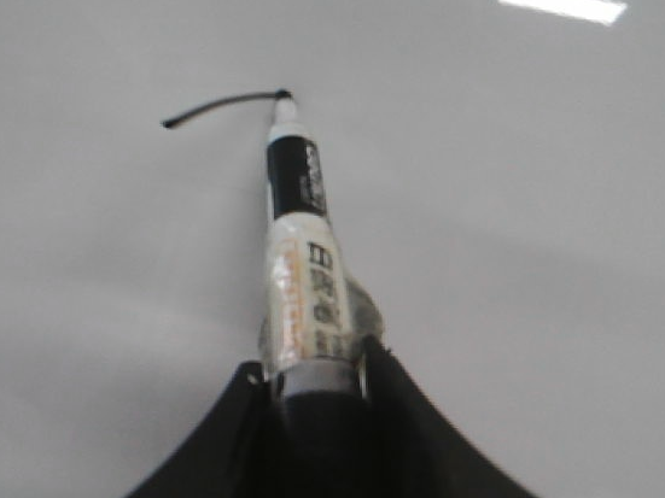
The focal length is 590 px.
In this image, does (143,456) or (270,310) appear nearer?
(270,310)

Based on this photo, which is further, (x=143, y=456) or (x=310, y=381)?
(x=143, y=456)

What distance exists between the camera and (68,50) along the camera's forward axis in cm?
18.8

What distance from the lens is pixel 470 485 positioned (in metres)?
0.072

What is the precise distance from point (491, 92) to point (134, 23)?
11.4 cm

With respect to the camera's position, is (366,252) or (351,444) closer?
(351,444)

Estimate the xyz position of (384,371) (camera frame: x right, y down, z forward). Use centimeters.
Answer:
(0.9, 2.1, 10.4)

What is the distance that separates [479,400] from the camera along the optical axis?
20.2 cm

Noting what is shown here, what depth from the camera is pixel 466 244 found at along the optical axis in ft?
0.634

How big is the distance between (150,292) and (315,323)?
104 mm

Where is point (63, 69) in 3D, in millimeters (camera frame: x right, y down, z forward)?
(-87, -58, 189)

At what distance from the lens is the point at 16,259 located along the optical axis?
208 mm

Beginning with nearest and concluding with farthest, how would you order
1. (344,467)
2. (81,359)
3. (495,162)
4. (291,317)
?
(344,467)
(291,317)
(495,162)
(81,359)

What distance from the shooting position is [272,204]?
167mm

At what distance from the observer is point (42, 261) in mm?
207

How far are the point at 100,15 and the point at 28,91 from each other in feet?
0.113

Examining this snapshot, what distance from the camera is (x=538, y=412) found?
7.92 inches

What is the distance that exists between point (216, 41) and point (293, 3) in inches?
1.08

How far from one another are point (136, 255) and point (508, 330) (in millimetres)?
127

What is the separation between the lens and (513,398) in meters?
0.201

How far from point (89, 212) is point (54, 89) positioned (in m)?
0.042

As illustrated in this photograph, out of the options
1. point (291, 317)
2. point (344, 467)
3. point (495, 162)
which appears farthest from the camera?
point (495, 162)

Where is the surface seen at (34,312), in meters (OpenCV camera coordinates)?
(-0.107, 0.023, 0.211)
